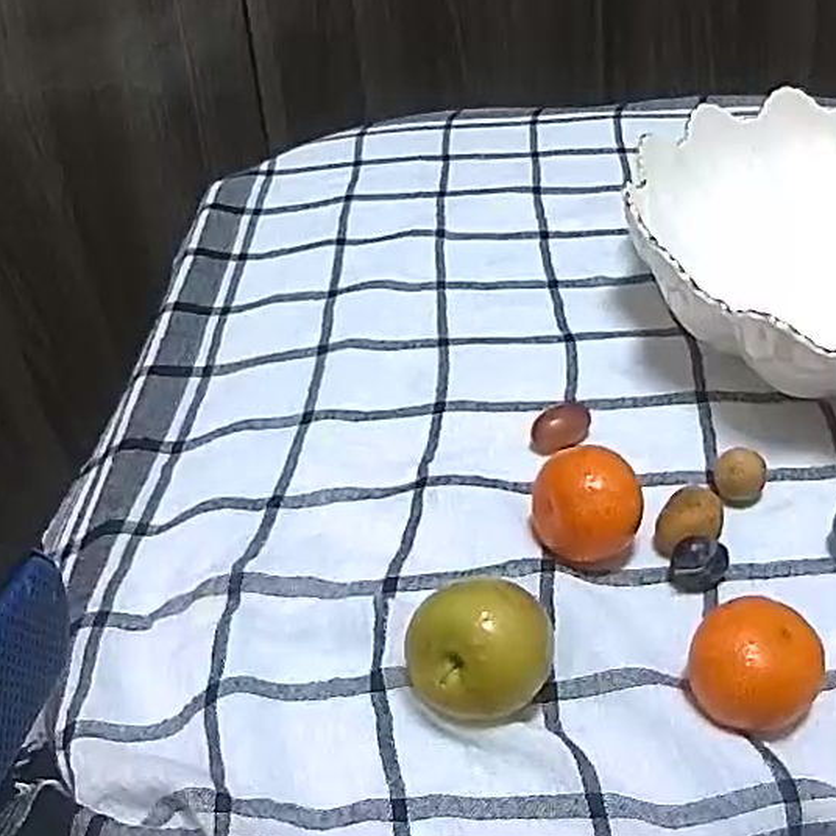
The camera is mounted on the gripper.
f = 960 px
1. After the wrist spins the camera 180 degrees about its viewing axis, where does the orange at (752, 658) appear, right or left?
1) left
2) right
1) left
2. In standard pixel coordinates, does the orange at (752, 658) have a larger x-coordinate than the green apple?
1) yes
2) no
1) yes
